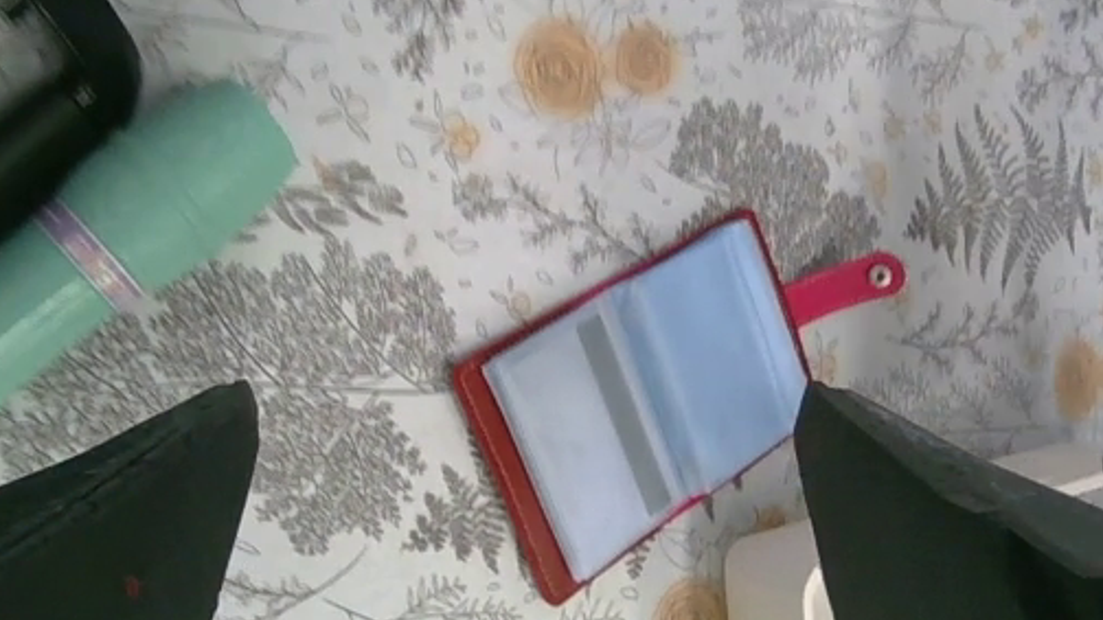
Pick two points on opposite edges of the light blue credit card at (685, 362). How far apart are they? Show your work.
True size ≈ 10.2 cm
Opposite edges: (634, 266), (744, 473)
Size in the image = √((744 - 634)² + (473 - 266)²) = 234 px
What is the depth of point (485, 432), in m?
0.347
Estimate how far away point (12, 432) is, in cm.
28.0
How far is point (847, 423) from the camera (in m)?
0.128
